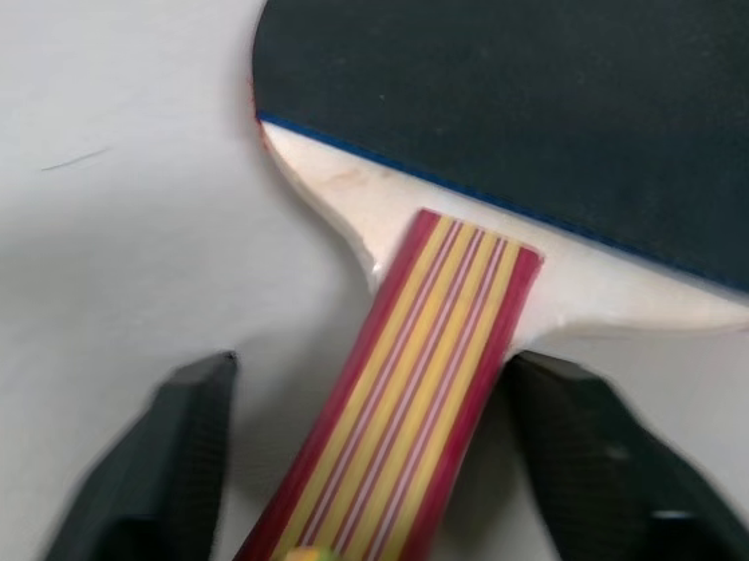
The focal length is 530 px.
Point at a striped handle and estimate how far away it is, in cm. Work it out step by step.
Position in the image: (407, 401)
Edge pixels: (323, 412), (452, 481)
Apparent size = √((452 − 323)² + (481 − 412)²) = 146 px
True size ≈ 2.3 cm
Depth = focal length × true size / apparent size = 530 × 2.3 / 146 = 8.3 cm
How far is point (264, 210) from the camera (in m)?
0.13
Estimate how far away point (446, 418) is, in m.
0.09
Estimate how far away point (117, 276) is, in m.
0.12
